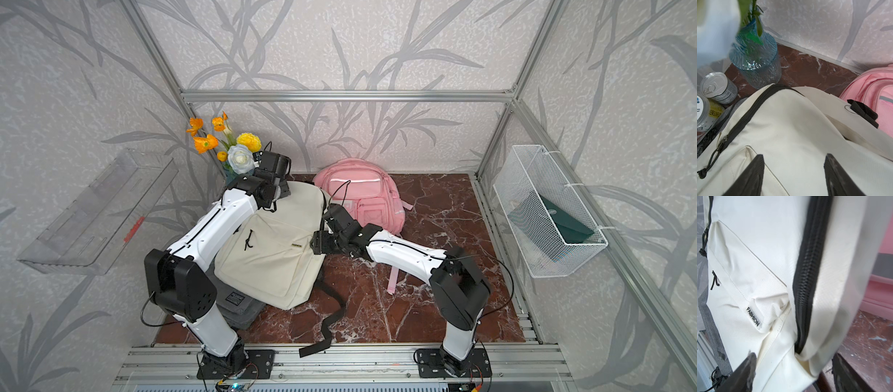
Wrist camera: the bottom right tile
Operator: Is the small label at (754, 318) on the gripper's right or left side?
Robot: left
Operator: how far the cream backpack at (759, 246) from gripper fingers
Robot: about 0.12 m
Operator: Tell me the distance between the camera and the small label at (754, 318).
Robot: about 0.15 m
